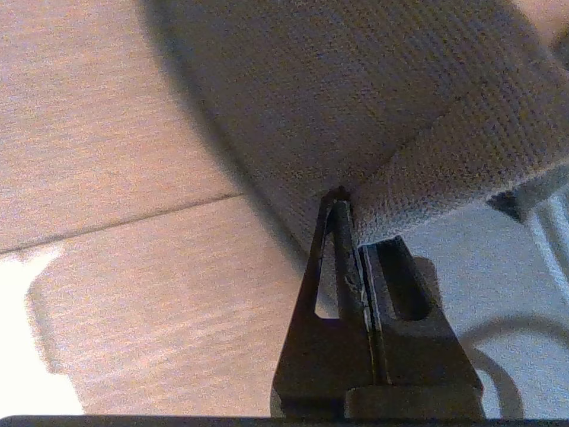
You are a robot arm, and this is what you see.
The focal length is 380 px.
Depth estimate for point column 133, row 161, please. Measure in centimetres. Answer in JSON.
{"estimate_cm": 14.1}
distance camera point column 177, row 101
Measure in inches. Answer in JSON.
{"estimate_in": 6.0}
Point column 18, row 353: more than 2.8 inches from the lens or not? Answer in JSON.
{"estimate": true}
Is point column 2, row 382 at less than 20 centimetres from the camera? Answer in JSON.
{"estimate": true}
